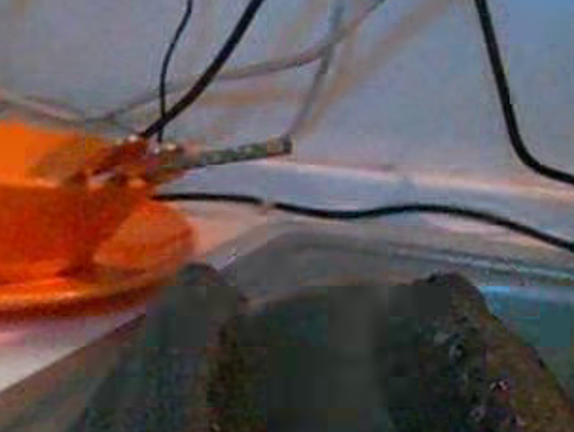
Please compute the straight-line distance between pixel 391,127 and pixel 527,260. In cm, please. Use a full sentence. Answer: From pixel 391,127 to pixel 527,260 it is 13.6 cm.
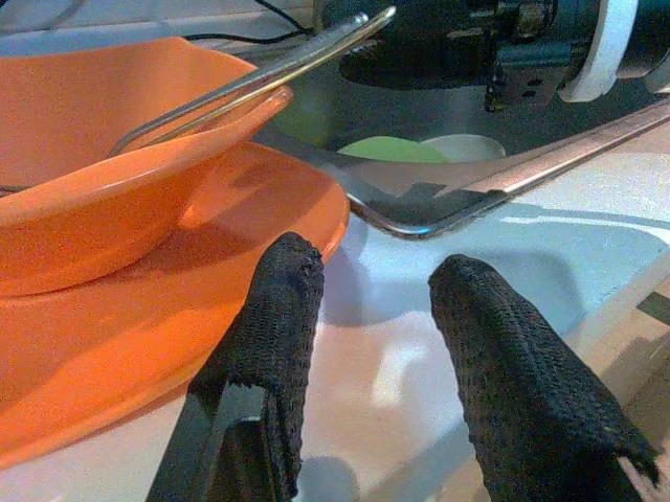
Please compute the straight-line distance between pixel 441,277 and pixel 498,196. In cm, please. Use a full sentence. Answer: From pixel 441,277 to pixel 498,196 it is 14.9 cm.
